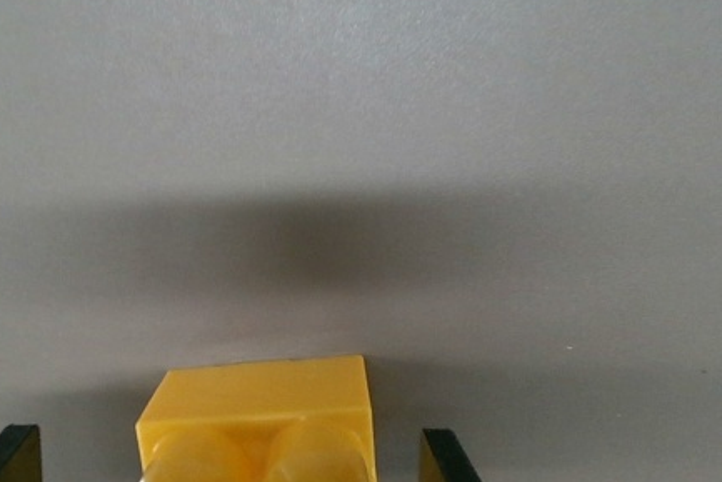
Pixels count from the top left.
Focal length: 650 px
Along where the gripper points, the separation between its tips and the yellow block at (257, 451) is 6mm.
